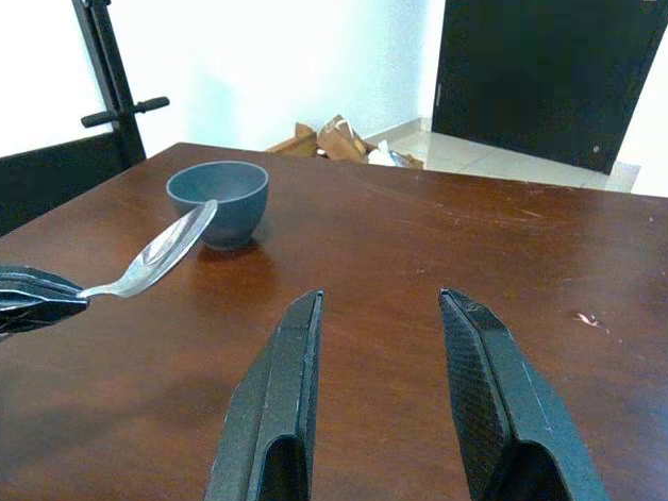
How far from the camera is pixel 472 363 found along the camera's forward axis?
8.2 cm

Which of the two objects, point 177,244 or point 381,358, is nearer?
point 177,244

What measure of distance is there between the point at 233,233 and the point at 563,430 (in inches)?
13.55

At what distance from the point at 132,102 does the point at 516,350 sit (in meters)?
1.330

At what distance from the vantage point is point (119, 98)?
3.799 ft

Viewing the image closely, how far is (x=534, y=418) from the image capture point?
0.068 m

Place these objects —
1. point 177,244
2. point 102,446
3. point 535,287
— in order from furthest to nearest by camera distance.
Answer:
point 535,287, point 102,446, point 177,244

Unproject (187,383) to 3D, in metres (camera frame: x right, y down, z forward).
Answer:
(-0.092, 0.083, 0.268)

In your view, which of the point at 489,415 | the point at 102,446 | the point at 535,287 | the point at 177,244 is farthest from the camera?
the point at 535,287

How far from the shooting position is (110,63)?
108.6 cm

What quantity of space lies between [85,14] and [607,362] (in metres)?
1.209

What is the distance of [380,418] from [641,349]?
186mm

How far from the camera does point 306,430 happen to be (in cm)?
6.9

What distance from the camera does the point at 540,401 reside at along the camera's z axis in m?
0.071

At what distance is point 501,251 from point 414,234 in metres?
0.081

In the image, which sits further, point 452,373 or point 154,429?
point 154,429

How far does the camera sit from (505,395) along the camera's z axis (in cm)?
7.1

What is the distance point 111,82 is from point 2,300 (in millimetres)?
1164

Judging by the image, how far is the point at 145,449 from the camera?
0.231 meters

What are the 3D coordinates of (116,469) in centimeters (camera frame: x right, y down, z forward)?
(-11.3, 11.4, 22.2)

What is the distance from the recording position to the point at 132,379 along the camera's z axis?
0.897 feet

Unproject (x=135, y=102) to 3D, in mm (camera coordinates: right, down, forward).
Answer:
(-608, -453, 1303)

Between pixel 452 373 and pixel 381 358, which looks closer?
pixel 452 373
